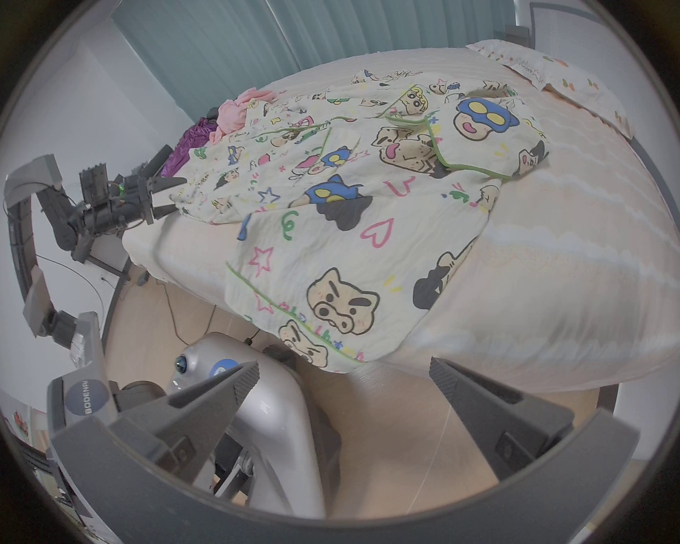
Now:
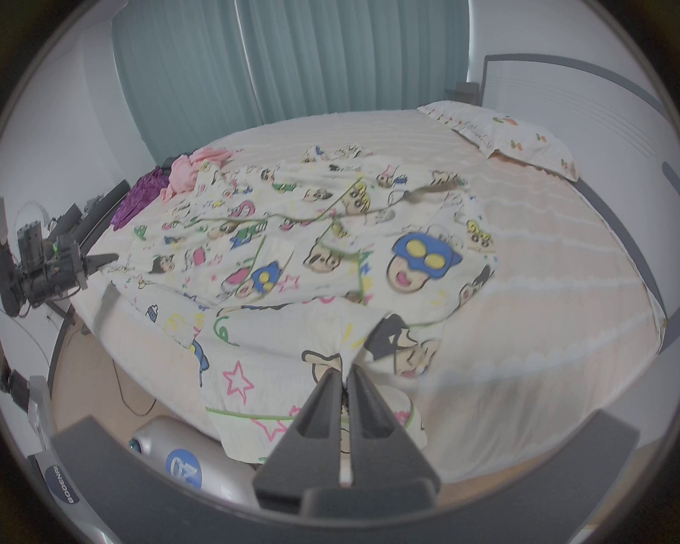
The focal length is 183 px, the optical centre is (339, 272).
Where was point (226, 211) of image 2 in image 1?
[286, 124]
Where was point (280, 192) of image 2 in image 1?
[336, 104]
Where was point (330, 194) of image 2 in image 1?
[386, 102]
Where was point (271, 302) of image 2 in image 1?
[346, 169]
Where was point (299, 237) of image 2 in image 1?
[364, 126]
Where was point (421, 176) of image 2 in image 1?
[473, 83]
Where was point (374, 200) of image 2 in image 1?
[431, 102]
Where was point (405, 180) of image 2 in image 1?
[458, 85]
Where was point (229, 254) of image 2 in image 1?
[296, 147]
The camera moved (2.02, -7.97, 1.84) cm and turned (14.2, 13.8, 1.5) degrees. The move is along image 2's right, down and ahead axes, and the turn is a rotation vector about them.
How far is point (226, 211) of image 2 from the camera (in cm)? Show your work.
Match in image 1: (286, 124)
Lens distortion: too large to triangulate
Depth ≈ 25.2 cm
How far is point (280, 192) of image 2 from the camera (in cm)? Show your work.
Match in image 1: (336, 104)
Lens distortion: too large to triangulate
Depth ≈ 26.2 cm
